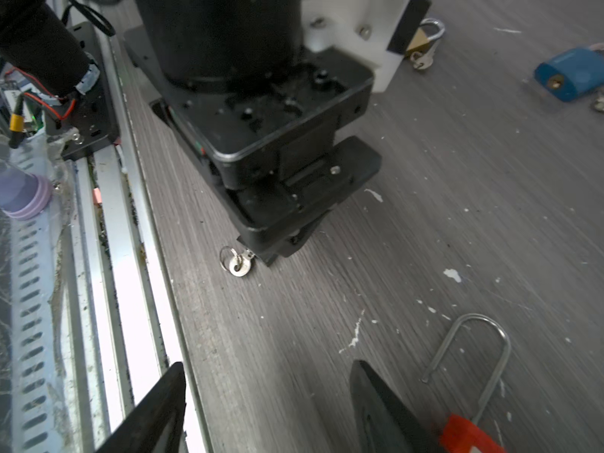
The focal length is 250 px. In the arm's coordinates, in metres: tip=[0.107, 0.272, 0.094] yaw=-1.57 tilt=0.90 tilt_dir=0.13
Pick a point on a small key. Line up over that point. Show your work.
Small key: pixel (423, 60)
Going straight down, the gripper lands at: (288, 362)
Error right in the picture ≈ 0.139 m
Error up in the picture ≈ 0.244 m
Picture right, in the arm's axes = (cos(yaw), sin(yaw)) = (cos(-1.57), sin(-1.57)) = (0.001, -1.000)
Picture up, in the arm's axes = (-sin(yaw), cos(yaw)) = (1.000, 0.001)
Move = error right * picture right + error up * picture up = 0.139 * (0.001, -1.000) + 0.244 * (1.000, 0.001) = (0.244, -0.139) m
New position = tip + move = (0.107, 0.272) + (0.244, -0.139) = (0.351, 0.133) m
Distance to move = sqrt(0.244^2 + (-0.139)^2) = 0.281 m
Lined up before moving (within 0.02 m)? 0.281 >= 0.02, so no
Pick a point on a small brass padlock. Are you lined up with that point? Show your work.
Small brass padlock: pixel (428, 38)
Going straight down, the gripper lands at: (288, 362)
Error right in the picture ≈ 0.148 m
Error up in the picture ≈ 0.269 m
Picture right, in the arm's axes = (cos(yaw), sin(yaw)) = (cos(-1.57), sin(-1.57)) = (0.001, -1.000)
Picture up, in the arm's axes = (-sin(yaw), cos(yaw)) = (1.000, 0.001)
Move = error right * picture right + error up * picture up = 0.148 * (0.001, -1.000) + 0.269 * (1.000, 0.001) = (0.269, -0.148) m
New position = tip + move = (0.107, 0.272) + (0.269, -0.148) = (0.376, 0.124) m
Distance to move = sqrt(0.269^2 + (-0.148)^2) = 0.307 m
Lined up (within 0.02 m)? 0.307 >= 0.02, so no
